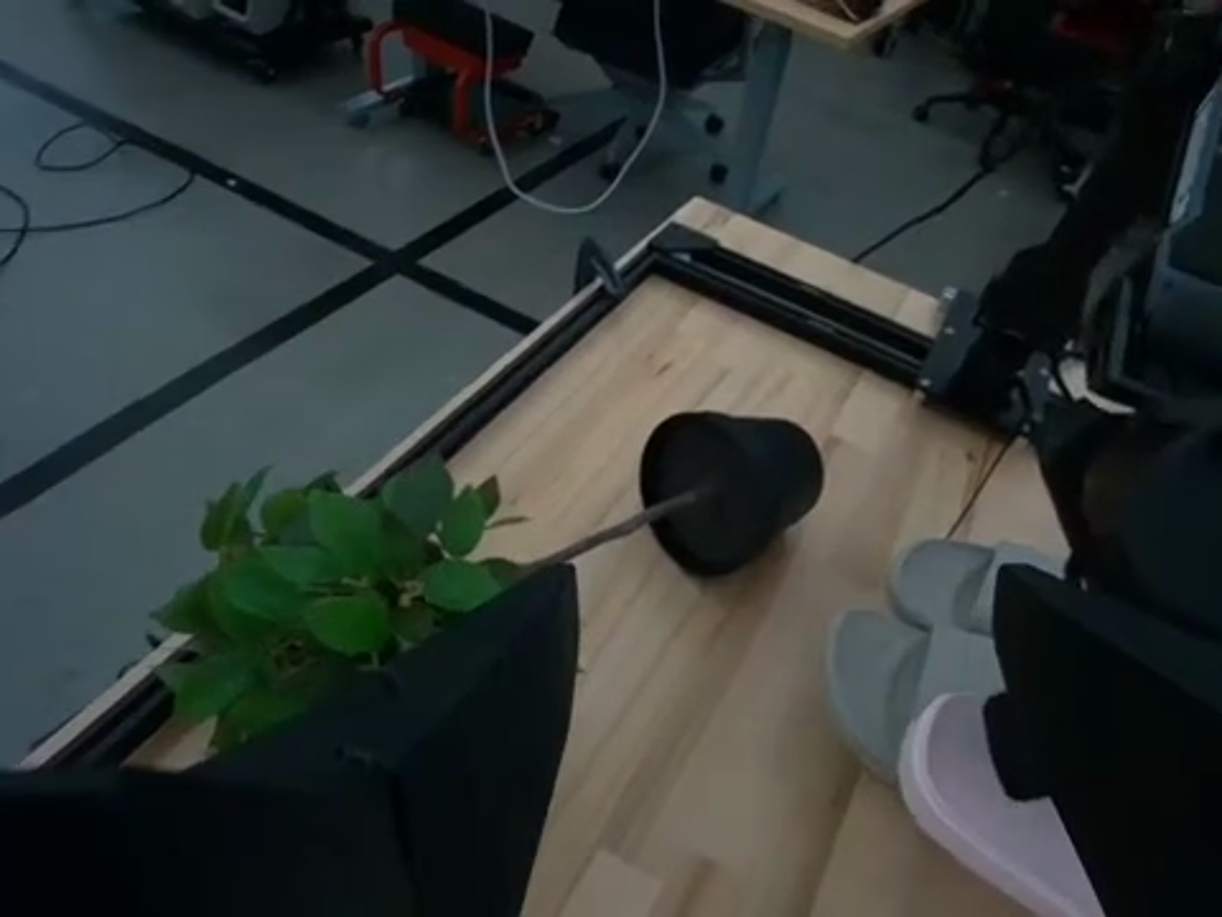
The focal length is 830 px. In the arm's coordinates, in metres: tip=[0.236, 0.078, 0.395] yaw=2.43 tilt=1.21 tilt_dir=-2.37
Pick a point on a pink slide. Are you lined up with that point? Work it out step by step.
Pink slide: at (955, 765)
Where the gripper would land if lowered vertically: below the picture
Error right in the picture ≈ 0.165 m
Error up in the picture ≈ 0.135 m
Picture right, in the arm's axes = (cos(yaw), sin(yaw)) = (cos(2.43), sin(2.43)) = (-0.757, 0.653)
Picture up, in the arm's axes = (-sin(yaw), cos(yaw)) = (-0.653, -0.757)
Move = error right × picture right + error up × picture up = 0.165 × (-0.757, 0.653) + 0.135 × (-0.653, -0.757) = (-0.213, 0.006) m
Goal = tip + move = (0.236, 0.078) + (-0.213, 0.006) = (0.023, 0.084) m
Distance to move = √((-0.213)² + 0.006²) = 0.213 m
Lined up (within 0.02 m)? 0.213 ≥ 0.02, so no
